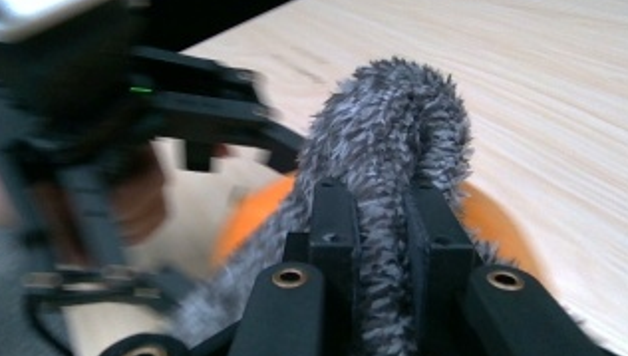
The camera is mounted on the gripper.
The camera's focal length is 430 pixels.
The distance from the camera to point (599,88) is 32.4 cm.
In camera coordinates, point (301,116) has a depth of 37.6 cm.
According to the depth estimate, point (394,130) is 11.2 cm from the camera.
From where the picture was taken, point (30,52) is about 14.1 cm away.
